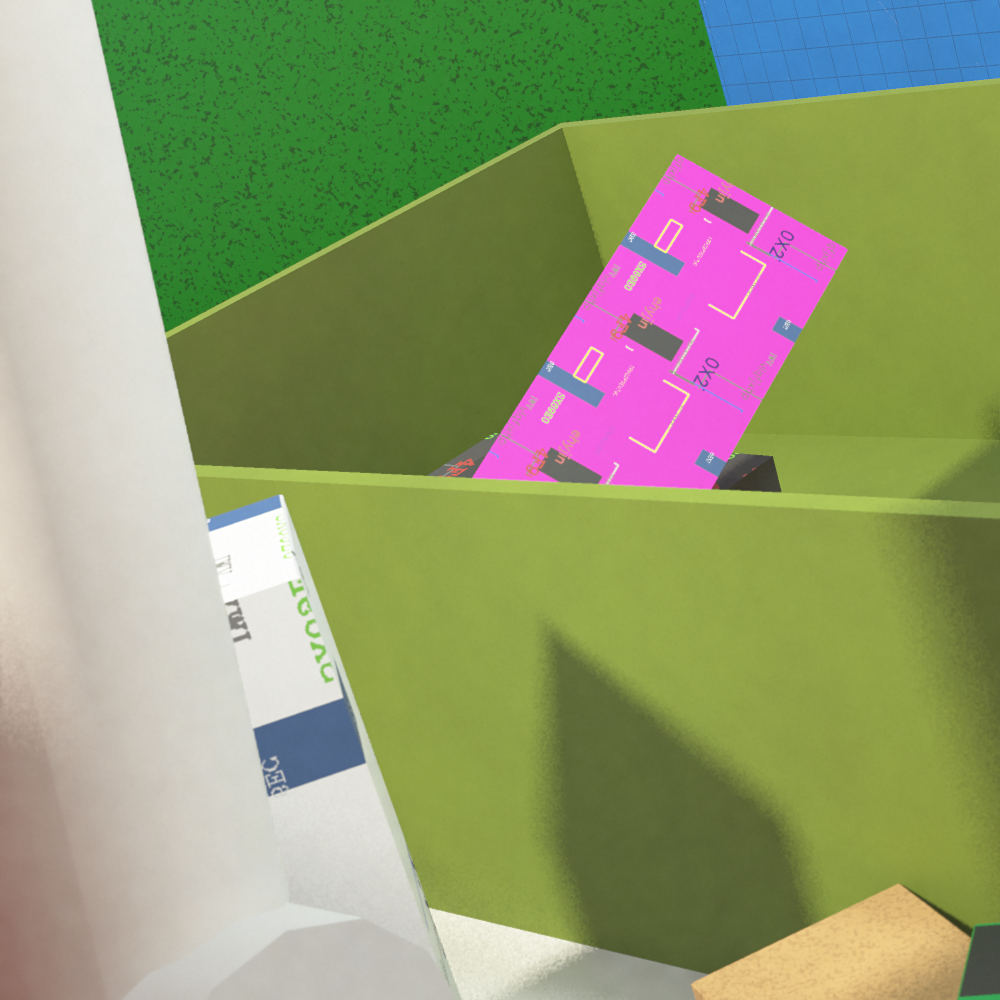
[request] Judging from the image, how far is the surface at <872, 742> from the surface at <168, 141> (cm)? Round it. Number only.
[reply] 390
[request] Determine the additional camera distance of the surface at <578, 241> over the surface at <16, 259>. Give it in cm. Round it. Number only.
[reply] 77
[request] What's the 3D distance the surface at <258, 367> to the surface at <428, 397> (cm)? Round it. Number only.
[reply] 10
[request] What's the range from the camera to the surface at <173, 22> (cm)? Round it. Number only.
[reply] 434
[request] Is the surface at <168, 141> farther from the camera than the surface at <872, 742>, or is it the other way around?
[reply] surface at <168, 141>
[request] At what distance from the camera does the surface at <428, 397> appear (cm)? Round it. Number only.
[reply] 115
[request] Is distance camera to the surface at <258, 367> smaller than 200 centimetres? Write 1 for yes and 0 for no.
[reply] 1
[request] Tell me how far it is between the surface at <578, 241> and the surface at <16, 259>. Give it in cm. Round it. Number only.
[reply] 78
